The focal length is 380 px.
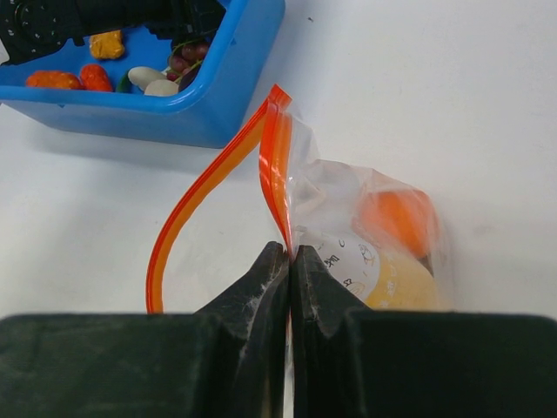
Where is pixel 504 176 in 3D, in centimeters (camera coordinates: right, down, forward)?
(21.9, -3.2, 35.0)

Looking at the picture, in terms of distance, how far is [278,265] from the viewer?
0.398 feet

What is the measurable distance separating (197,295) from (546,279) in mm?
328

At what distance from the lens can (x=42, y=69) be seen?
56.8 cm

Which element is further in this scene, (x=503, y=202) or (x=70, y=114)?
(x=70, y=114)

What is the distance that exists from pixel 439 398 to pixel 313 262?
9.2 centimetres

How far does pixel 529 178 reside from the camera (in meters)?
0.342

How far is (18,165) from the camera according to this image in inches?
22.81

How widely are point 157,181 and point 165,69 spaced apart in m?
0.170

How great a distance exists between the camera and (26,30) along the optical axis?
336mm

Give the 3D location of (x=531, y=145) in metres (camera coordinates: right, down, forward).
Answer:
(0.249, -0.062, 0.354)

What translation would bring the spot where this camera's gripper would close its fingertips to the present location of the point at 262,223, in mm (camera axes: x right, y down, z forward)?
(-22, -2, 262)

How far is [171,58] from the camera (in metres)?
0.495

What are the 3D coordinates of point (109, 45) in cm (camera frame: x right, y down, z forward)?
(-26.6, -25.7, 59.9)

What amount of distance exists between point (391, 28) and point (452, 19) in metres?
0.073

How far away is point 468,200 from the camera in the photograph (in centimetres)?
35.2

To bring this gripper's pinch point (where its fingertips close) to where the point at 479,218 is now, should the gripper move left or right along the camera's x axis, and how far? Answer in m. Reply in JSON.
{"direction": "right", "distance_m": 0.184}

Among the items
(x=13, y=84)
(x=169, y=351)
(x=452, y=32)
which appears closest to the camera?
(x=169, y=351)

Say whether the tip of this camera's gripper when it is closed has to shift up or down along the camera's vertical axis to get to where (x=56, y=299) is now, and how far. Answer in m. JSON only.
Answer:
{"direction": "down", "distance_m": 0.089}

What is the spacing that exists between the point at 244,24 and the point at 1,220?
0.435m

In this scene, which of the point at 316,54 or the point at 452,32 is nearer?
the point at 452,32

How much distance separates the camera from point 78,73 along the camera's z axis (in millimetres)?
612

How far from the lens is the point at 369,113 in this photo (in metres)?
0.426

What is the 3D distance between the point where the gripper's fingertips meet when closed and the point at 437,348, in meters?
0.118

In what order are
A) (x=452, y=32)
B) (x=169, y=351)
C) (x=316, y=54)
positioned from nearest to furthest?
(x=169, y=351) → (x=452, y=32) → (x=316, y=54)

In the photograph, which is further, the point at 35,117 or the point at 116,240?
the point at 35,117

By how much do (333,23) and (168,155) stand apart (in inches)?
11.14
